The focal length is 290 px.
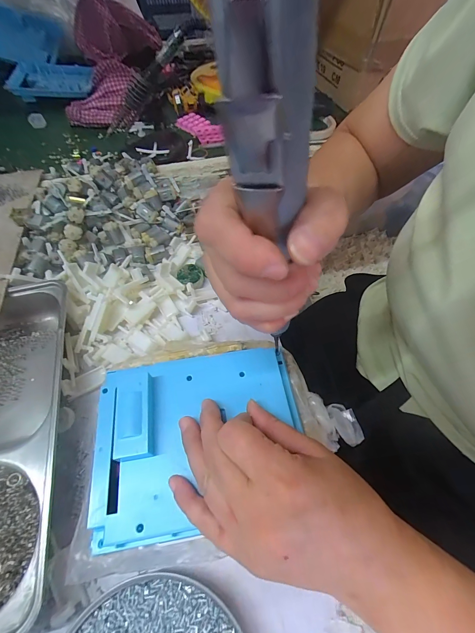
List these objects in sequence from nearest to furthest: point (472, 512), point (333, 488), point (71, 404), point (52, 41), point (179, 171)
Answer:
point (333, 488), point (71, 404), point (472, 512), point (179, 171), point (52, 41)

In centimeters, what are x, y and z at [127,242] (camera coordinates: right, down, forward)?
(-14.4, -9.7, 37.3)

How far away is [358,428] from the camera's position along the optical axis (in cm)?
23.2

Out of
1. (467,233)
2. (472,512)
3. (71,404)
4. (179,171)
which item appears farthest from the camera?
(179,171)

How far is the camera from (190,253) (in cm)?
37.7

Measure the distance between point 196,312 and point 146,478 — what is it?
0.182m

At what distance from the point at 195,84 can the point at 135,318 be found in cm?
54.9

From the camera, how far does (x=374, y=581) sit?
0.148 metres

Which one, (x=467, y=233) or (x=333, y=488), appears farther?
(x=467, y=233)

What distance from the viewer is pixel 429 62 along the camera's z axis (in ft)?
0.648

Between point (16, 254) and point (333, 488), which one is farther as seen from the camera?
point (16, 254)

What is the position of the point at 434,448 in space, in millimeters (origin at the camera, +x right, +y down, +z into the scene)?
(231, 154, 334)

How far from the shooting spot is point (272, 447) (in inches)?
6.38

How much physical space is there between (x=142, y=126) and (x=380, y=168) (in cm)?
45.2

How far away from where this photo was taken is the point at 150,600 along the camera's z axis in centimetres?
20.0

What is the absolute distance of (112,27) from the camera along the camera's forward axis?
649 millimetres

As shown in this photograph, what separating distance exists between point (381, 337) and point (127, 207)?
380 millimetres

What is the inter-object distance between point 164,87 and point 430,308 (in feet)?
2.237

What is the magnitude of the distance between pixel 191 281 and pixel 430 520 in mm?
385

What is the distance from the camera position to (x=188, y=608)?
19.9cm

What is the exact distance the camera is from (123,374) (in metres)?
0.241

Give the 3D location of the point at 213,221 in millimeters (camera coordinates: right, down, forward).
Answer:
(-10, -42, 126)

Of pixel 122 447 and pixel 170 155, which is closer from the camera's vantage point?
pixel 122 447
